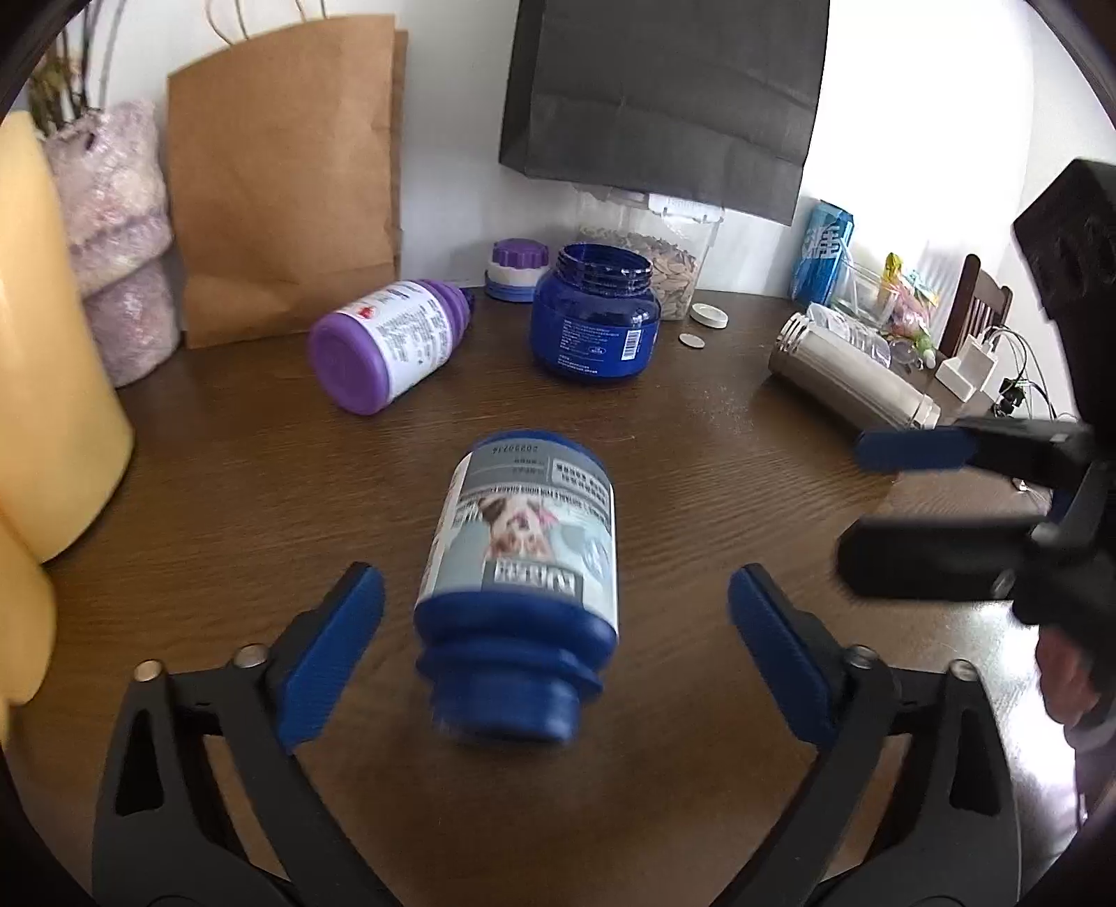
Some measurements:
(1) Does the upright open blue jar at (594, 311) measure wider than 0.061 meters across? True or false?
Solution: True
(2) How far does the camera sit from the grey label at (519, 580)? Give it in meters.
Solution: About 0.106 meters.
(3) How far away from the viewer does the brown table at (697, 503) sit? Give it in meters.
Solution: Maybe 0.215 meters.
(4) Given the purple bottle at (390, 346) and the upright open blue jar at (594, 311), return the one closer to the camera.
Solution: That's the purple bottle.
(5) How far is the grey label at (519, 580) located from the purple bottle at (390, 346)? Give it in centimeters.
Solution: Somewhere around 15.6 centimeters.
